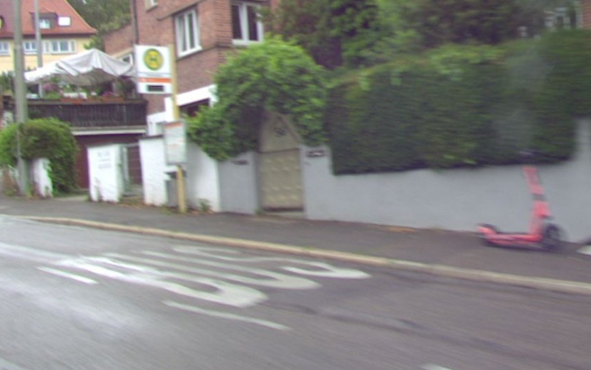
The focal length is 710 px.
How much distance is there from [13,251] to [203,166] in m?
4.37

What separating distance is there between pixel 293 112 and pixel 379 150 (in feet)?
6.24

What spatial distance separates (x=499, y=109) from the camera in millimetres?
9323

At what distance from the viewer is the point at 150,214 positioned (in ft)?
50.8

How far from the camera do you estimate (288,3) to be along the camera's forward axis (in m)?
19.7

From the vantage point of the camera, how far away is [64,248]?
11.4 metres

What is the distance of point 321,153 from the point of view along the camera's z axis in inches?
477

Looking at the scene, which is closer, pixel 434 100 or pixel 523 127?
pixel 523 127

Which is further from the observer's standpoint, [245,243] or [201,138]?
[201,138]

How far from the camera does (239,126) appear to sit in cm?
1334

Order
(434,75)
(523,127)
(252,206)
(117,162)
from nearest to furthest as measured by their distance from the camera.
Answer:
1. (523,127)
2. (434,75)
3. (252,206)
4. (117,162)

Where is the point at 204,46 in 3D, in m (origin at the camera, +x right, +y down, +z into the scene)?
(-2.52, -3.82, 20.38)

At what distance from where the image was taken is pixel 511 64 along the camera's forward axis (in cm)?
916

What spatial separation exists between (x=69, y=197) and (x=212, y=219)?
368 inches

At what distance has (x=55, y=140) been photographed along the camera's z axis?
69.9ft

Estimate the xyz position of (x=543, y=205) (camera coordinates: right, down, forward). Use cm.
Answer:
(300, 25, 830)

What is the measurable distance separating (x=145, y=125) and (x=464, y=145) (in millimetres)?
20114

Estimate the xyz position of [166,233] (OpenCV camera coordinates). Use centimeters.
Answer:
(-213, 78, 1229)

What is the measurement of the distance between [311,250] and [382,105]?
8.57 ft

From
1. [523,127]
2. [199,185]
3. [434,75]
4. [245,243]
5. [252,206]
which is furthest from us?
[199,185]

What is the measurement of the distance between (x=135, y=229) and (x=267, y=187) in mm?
2449

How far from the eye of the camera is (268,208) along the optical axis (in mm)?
13482
